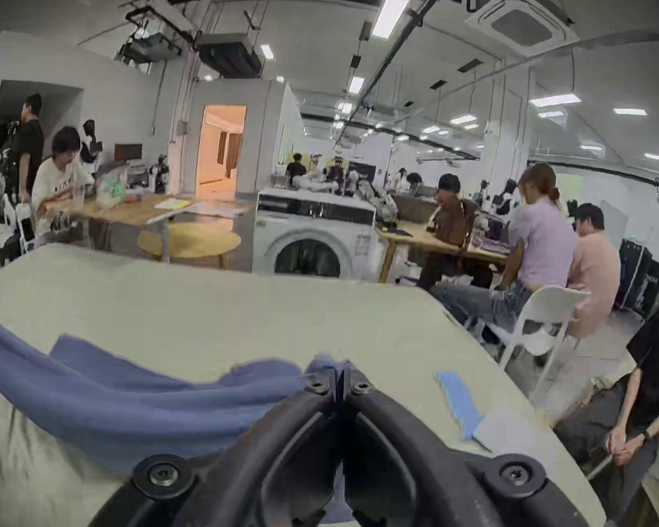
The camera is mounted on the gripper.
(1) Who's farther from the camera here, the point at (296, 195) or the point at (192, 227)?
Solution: point at (192, 227)
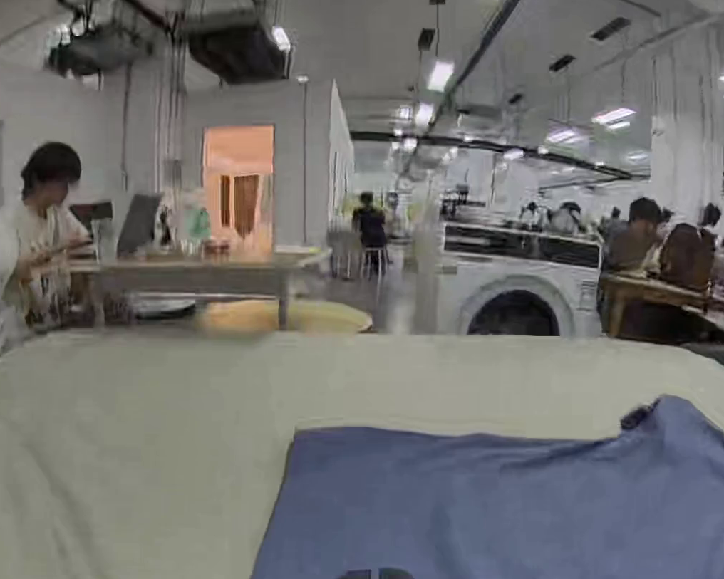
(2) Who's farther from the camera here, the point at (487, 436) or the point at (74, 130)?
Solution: point at (74, 130)
